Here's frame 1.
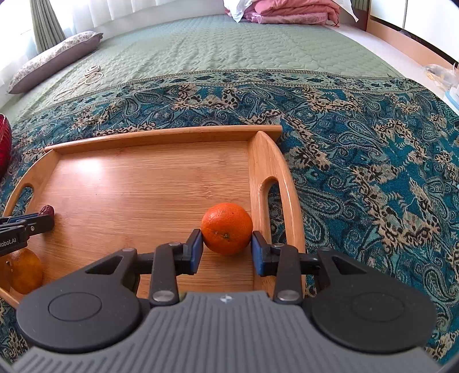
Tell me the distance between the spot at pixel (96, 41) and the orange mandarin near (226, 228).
1.320 metres

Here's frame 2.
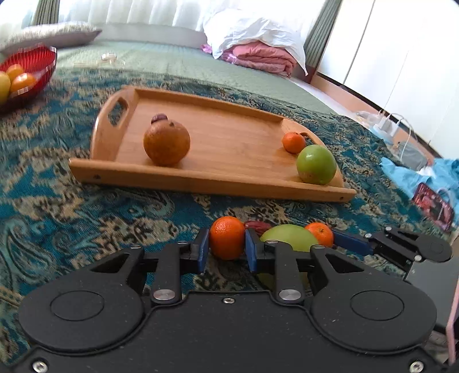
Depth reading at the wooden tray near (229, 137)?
0.337 metres

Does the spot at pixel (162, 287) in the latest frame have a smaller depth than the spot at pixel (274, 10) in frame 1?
yes

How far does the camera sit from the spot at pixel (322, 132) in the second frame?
0.534 metres

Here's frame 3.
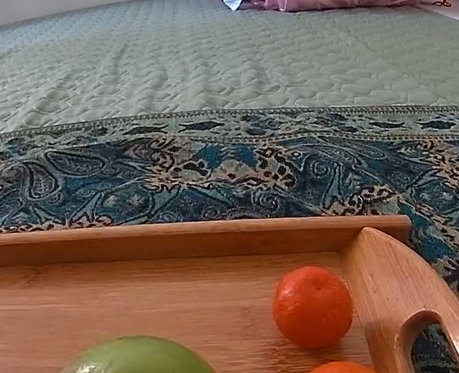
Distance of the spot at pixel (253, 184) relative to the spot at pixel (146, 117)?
0.170 metres

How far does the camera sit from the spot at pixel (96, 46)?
0.886 metres

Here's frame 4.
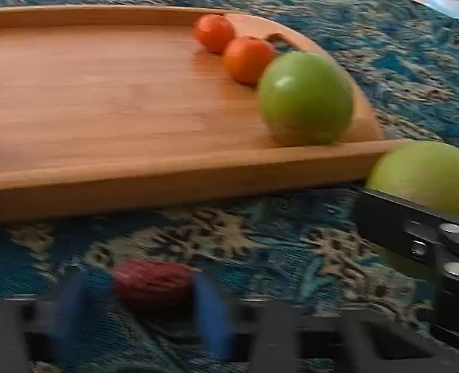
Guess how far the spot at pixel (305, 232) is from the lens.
0.222 metres

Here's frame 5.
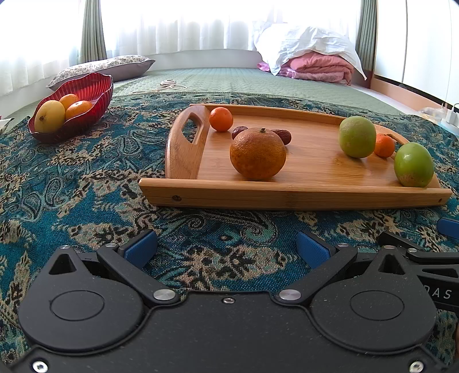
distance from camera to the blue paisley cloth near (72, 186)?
0.194 metres

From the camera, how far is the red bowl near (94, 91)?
0.410 metres

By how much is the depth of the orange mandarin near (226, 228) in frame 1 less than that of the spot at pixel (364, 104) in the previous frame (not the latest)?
0.157 metres

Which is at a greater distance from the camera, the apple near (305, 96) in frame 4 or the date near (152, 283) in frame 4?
the apple

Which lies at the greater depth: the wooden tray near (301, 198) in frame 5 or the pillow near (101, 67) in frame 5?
the pillow

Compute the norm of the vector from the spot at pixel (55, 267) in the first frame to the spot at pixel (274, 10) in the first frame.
1.196 metres

